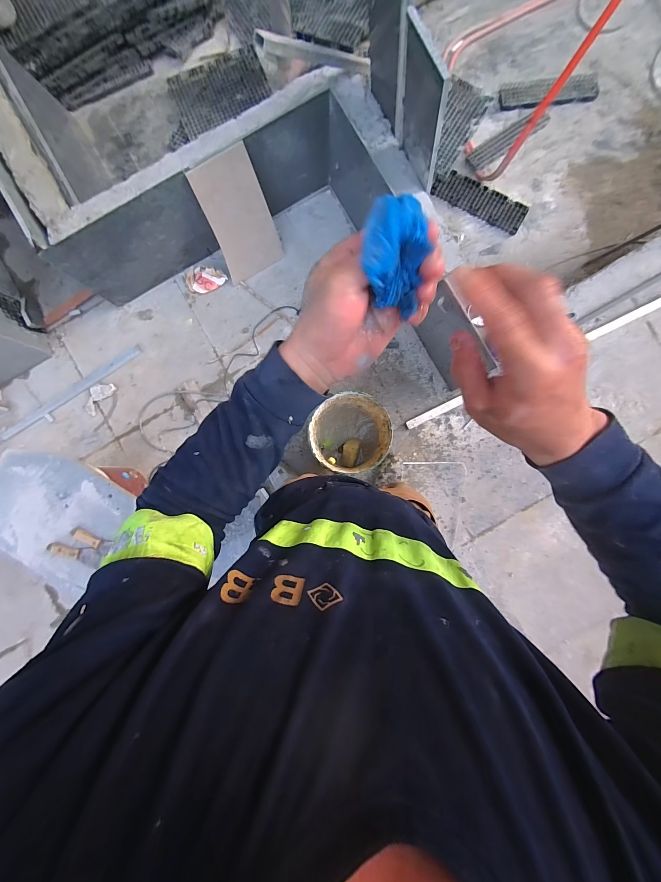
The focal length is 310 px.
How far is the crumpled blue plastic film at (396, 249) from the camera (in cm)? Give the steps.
Edges: (409, 194), (379, 309)
Physical size ≈ 8.2 cm
Size in pixels = sqrt((409 - 379)^2 + (309 - 194)^2) = 119 px
Distance = focal length * physical size / size in pixels = 310 * 8.2 / 119 = 21.4 cm
